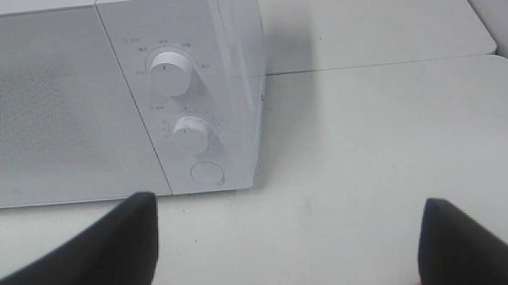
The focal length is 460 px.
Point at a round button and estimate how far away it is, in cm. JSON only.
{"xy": [171, 69], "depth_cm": 38.6}
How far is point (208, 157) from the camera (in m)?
0.472
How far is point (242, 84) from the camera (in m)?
0.473
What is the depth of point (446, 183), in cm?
50.4
